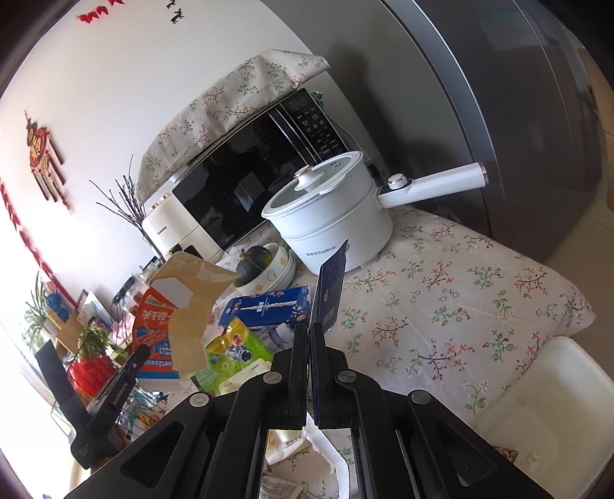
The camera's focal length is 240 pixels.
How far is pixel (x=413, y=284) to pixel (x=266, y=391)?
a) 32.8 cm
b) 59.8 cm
a) 32.8 cm
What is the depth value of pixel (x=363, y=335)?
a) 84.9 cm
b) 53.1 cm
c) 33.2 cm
c) 33.2 cm
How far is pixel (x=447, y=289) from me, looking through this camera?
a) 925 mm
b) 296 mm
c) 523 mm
b) 296 mm
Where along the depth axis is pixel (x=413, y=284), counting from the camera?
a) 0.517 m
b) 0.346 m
b) 0.346 m
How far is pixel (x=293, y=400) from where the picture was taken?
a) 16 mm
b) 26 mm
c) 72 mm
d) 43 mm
c) 72 mm
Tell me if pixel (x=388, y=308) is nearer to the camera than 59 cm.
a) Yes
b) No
a) Yes
